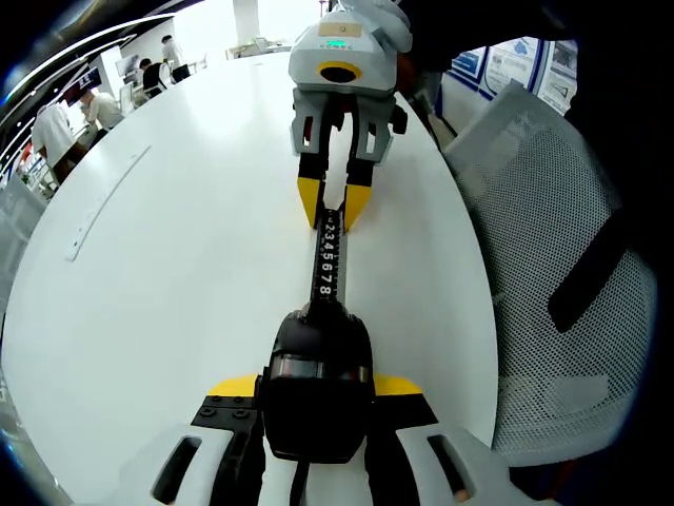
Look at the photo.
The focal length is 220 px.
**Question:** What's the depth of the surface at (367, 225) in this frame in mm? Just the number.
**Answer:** 218

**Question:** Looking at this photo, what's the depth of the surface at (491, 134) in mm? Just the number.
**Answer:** 221

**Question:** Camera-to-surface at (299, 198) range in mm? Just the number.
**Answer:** 233

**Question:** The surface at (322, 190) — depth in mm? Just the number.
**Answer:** 194

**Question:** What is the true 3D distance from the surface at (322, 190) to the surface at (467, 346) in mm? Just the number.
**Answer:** 193

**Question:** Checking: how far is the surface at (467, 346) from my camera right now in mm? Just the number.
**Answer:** 161

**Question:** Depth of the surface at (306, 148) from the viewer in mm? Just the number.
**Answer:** 174

